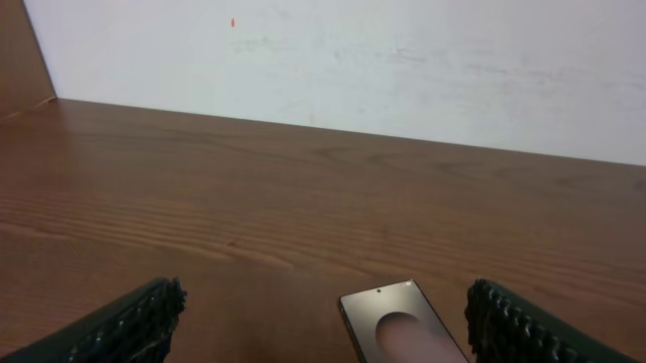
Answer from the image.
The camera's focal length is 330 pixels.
Q: What's the camera depth reading for pixel (20, 58) in metres?
A: 0.535
Q: Range to pixel (131, 62) in metres?
A: 0.566
Q: Estimate depth: pixel (480, 133). (Unit: metres)
A: 0.601
Q: How far into the scene is pixel (517, 34), counting from the camera in metres?
A: 0.512
Q: Please identify which of pixel (164, 267) and pixel (174, 21) is nearest the camera.
A: pixel (164, 267)
Q: What distance is pixel (576, 156) from the camera at in metres?
A: 0.616
